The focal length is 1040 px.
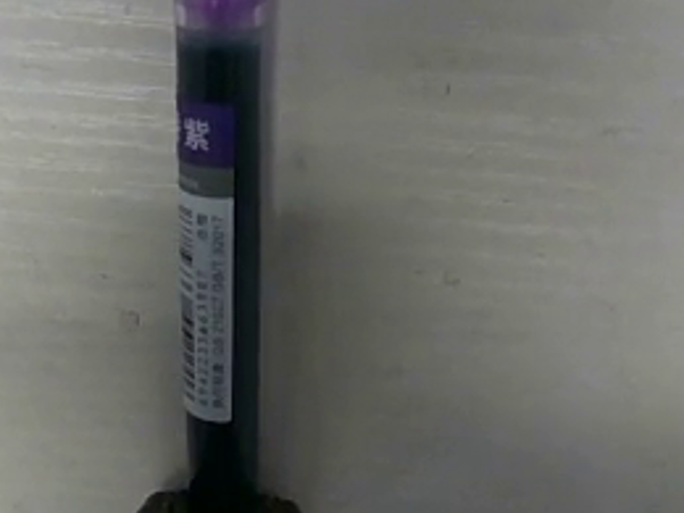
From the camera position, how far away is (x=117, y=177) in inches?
4.89

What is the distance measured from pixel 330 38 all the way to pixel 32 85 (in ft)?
0.113

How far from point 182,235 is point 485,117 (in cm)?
3.7

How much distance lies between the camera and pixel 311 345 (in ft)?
0.439

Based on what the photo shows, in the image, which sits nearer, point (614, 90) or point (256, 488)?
point (614, 90)

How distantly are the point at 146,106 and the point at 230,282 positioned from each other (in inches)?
0.89

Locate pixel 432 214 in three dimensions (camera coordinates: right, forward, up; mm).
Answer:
(11, 127, 5)

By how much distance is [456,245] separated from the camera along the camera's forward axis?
12.8 cm

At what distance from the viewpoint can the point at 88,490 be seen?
0.470 ft

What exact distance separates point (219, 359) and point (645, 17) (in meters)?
0.062

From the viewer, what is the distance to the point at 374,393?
137mm

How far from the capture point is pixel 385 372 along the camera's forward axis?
0.135 m

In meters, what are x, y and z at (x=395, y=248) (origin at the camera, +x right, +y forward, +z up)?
(0.006, 0.128, 0.001)

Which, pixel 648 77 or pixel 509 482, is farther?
pixel 509 482

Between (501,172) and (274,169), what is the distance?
26 millimetres

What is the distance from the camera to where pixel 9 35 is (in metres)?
0.118

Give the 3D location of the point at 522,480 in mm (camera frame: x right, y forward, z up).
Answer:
(25, 143, -31)

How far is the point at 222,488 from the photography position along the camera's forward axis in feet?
0.448

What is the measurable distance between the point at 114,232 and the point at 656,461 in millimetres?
78

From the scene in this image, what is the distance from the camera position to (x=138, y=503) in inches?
5.67

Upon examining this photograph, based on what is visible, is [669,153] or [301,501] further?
[301,501]
